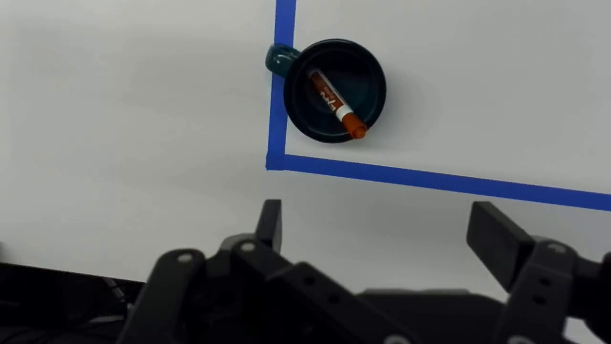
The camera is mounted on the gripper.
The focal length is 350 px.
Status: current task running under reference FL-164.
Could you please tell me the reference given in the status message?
The reference is FL-164.

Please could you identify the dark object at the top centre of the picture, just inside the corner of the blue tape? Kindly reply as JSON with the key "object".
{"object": "mug"}

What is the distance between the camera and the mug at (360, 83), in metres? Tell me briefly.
It's about 0.414 m away.

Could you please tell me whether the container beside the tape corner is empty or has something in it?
It has an orange marker in it.

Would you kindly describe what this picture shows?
A dark teal mug holding an orange marker sits on a white surface beside a corner of blue tape, with black gripper fingers visible at the bottom.

